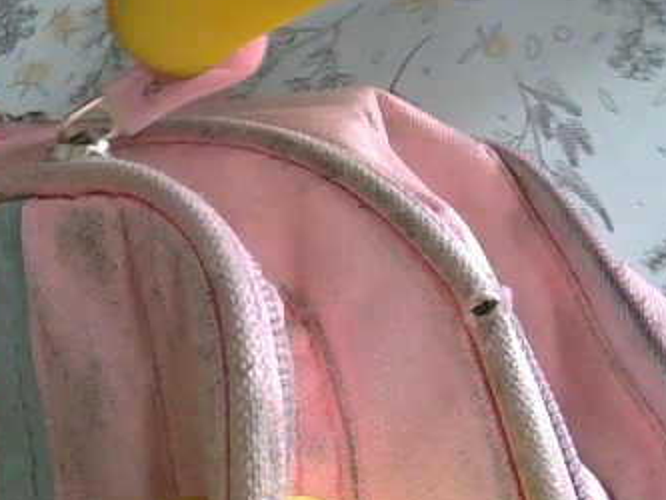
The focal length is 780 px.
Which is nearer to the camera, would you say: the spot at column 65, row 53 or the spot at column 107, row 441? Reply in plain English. That would be the spot at column 107, row 441.
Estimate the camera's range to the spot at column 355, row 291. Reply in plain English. 4.7 inches from the camera.
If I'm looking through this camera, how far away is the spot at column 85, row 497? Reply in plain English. 4.0 inches from the camera.
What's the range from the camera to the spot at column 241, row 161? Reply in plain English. It's 5.3 inches away.
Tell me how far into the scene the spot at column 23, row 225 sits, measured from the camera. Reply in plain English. It's 4.5 inches away.
